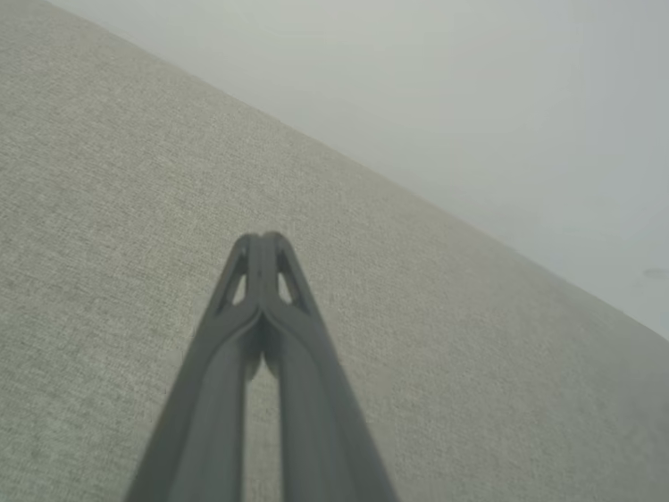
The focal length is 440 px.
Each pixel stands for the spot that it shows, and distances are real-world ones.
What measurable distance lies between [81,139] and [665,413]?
1.857 ft

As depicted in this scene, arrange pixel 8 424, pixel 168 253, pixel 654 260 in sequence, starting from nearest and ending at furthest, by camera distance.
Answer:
pixel 8 424
pixel 168 253
pixel 654 260

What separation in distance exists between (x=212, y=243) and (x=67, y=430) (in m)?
0.131

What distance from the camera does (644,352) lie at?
1.792ft

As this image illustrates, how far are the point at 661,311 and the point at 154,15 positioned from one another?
1076mm

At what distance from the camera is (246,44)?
2.025 feet

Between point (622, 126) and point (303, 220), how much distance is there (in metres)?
0.606

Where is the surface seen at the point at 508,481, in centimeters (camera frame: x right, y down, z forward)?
(10.0, 13.3, 27.5)

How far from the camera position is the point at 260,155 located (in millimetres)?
377

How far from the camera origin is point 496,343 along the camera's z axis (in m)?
0.366

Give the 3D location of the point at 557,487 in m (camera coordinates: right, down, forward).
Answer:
(0.137, 0.146, 0.296)

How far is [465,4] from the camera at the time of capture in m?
0.586

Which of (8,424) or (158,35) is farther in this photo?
(158,35)

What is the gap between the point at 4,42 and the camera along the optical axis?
0.294m

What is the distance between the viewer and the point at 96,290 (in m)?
0.203

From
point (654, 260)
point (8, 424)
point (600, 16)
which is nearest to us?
point (8, 424)

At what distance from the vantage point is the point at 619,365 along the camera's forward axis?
0.473 m

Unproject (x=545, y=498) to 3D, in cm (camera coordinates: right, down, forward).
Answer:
(12.4, 14.6, 28.3)

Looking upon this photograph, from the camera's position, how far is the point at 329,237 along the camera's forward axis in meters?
0.340

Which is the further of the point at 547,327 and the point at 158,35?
the point at 158,35

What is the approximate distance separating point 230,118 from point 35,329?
279 mm

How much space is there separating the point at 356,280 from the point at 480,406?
11.2 centimetres

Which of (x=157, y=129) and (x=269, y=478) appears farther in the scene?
(x=157, y=129)
